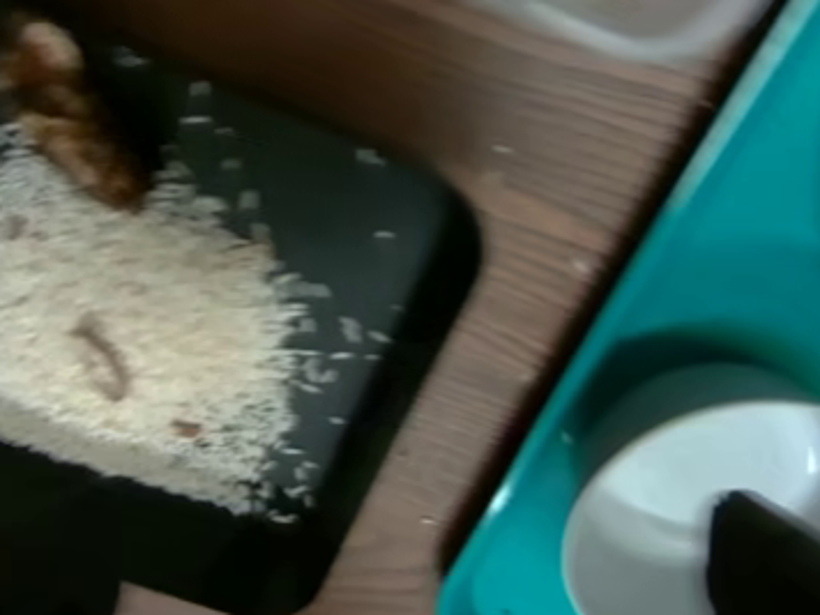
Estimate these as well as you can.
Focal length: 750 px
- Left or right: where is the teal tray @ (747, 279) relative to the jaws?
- Right!
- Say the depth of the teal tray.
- It's 10.4in away.
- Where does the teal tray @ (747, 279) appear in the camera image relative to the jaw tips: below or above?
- The teal tray @ (747, 279) appears above the jaw tips in the camera image.
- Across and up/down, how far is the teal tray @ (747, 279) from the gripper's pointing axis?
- The gripper should go 4.6in right and 2.0in down.
